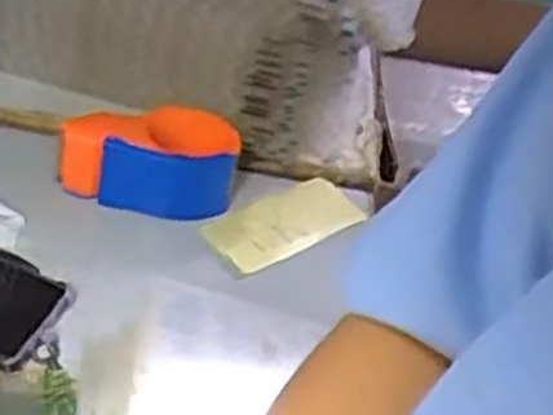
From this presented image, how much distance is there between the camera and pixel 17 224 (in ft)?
2.327

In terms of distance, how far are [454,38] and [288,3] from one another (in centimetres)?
96.0

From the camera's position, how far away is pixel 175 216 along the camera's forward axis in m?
0.759

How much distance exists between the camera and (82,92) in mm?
834

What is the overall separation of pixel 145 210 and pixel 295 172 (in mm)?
140

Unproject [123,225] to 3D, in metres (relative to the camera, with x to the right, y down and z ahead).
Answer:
(-0.122, 0.015, 0.746)

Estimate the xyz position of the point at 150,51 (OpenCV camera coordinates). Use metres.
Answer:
(-0.107, -0.134, 0.796)

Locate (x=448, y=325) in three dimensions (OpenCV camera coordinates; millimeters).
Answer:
(61, 41, 349)

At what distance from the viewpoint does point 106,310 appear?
669 millimetres

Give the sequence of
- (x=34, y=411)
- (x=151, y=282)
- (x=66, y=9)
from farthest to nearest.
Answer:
1. (x=66, y=9)
2. (x=151, y=282)
3. (x=34, y=411)

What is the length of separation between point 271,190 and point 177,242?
3.95 inches

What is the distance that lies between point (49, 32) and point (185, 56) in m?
0.121

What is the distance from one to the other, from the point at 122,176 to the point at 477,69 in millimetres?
1066

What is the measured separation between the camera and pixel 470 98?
5.335 feet

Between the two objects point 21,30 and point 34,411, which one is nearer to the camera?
point 34,411

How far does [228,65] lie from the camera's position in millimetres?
793

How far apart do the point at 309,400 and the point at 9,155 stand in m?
0.480

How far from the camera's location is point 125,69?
80.7 centimetres

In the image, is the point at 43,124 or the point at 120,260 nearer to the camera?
the point at 120,260

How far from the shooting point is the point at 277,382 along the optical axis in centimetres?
49.5

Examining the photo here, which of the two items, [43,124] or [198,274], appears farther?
[43,124]

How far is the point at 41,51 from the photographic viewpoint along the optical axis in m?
0.813

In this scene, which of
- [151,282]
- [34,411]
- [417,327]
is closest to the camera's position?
[417,327]
